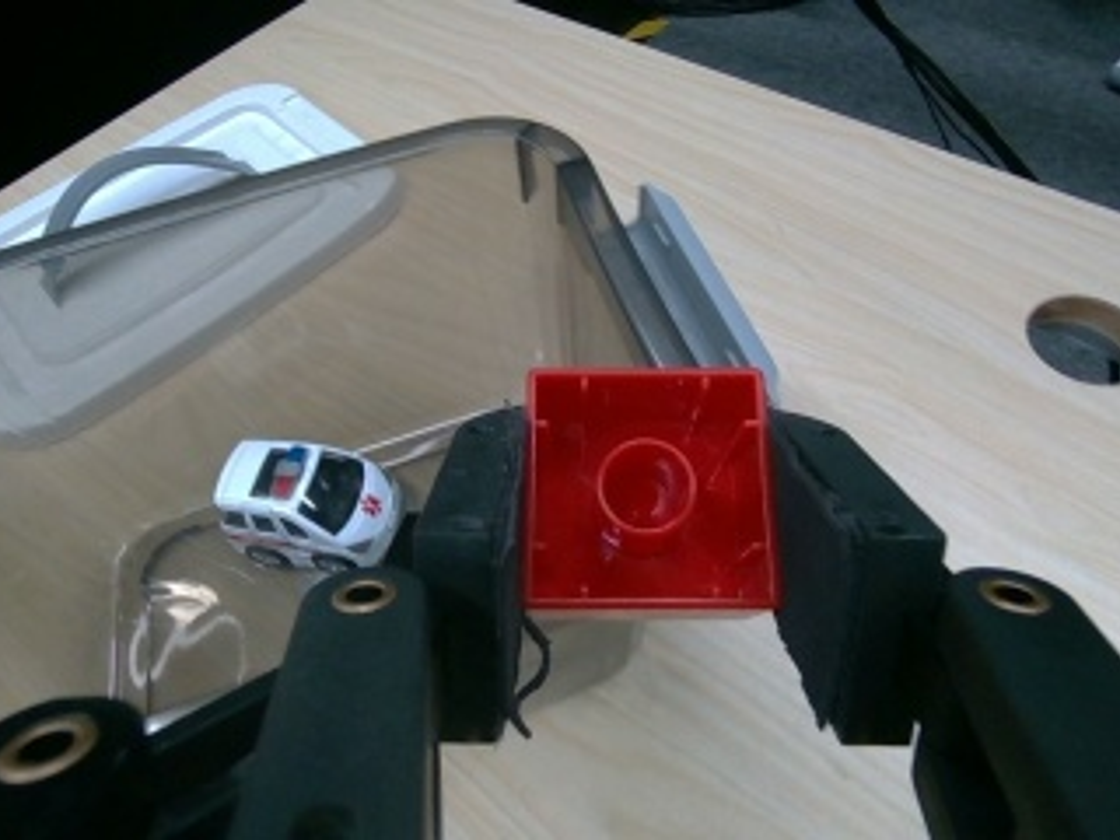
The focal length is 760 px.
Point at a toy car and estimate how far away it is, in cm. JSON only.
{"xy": [306, 498], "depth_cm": 27.2}
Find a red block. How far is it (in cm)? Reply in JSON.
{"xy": [649, 537], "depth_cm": 9.3}
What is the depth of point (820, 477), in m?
0.09
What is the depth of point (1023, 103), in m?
1.38
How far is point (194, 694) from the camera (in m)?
0.28
